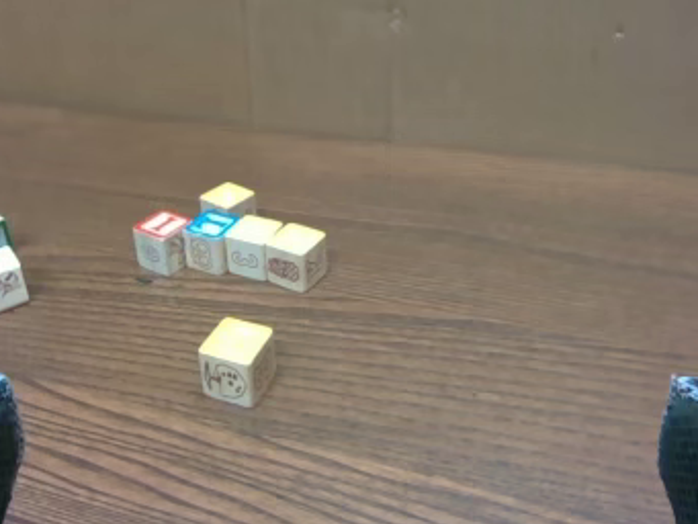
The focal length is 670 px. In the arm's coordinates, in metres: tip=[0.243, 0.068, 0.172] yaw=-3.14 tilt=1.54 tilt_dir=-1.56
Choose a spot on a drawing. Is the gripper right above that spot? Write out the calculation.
Drawing: at (226, 385)
Spot straight below the gripper: below the picture
Error right in the picture ≈ -0.063 m
Error up in the picture ≈ 0.188 m
Picture right, in the arm's axes = (cos(yaw), sin(yaw)) = (cos(-3.14), sin(-3.14)) = (-1.000, -0.002)
Picture up, in the arm's axes = (-sin(yaw), cos(yaw)) = (0.002, -1.000)
Move = error right × picture right + error up × picture up = -0.063 × (-1.000, -0.002) + 0.188 × (0.002, -1.000) = (0.063, -0.188) m
Goal = tip + move = (0.243, 0.068) + (0.063, -0.188) = (0.306, -0.120) m
Distance to move = √(0.063² + (-0.188)²) = 0.198 m
Lined up (within 0.02 m)? 0.198 ≥ 0.02, so no
